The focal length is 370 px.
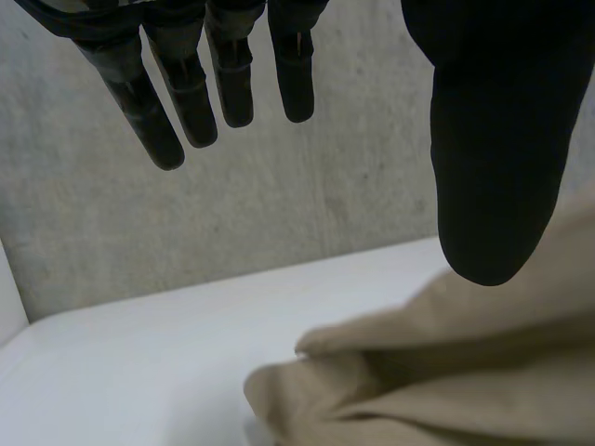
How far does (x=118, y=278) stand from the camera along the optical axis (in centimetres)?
67.7

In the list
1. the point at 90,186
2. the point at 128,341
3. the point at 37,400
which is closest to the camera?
the point at 37,400

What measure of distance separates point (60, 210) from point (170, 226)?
0.187 metres

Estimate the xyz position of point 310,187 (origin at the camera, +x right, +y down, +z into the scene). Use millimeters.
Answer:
(25, -76, 715)

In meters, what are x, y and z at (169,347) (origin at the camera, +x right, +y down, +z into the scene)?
(-0.171, 0.161, 0.484)

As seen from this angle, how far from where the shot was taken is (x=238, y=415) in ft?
1.128

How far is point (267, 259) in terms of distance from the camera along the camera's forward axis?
725 millimetres

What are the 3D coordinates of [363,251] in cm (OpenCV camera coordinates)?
(13.4, 5.2, 75.7)

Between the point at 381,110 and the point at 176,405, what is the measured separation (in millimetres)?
609

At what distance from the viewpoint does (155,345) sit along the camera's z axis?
49.5 centimetres

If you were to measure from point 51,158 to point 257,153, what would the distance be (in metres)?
0.354

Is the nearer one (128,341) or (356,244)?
(128,341)

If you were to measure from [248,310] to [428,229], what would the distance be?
43.3 cm

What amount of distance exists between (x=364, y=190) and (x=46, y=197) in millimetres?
582

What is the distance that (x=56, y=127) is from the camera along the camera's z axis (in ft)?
2.007

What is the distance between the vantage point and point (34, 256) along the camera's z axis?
0.643 metres

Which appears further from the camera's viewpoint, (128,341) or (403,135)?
(403,135)

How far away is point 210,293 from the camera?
652 mm

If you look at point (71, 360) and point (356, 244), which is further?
point (356, 244)

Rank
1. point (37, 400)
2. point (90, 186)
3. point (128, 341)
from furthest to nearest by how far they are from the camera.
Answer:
point (90, 186), point (128, 341), point (37, 400)

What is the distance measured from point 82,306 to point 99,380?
29.2cm

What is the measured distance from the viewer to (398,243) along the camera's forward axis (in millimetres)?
769

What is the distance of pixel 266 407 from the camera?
1.131 ft
